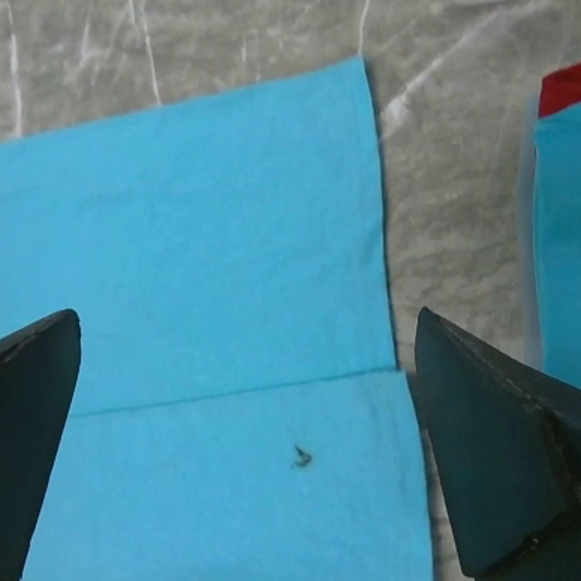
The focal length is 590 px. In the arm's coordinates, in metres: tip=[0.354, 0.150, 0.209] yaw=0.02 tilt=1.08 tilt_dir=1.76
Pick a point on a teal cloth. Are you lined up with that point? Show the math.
Teal cloth: pixel (208, 228)
Spot straight below the gripper: (363, 347)
Error right in the picture ≈ -0.095 m
Error up in the picture ≈ 0.074 m
Picture right, in the arm's axes = (cos(yaw), sin(yaw)) = (cos(0.02), sin(0.02)) = (1.000, 0.020)
Picture up, in the arm's axes = (-sin(yaw), cos(yaw)) = (-0.020, 1.000)
Move = error right × picture right + error up × picture up = -0.095 × (1.000, 0.020) + 0.074 × (-0.020, 1.000) = (-0.096, 0.072) m
Goal = tip + move = (0.354, 0.150) + (-0.096, 0.072) = (0.258, 0.222) m
Distance to move = √((-0.096)² + 0.072²) = 0.120 m
Lined up (within 0.02 m)? 0.120 ≥ 0.02, so no
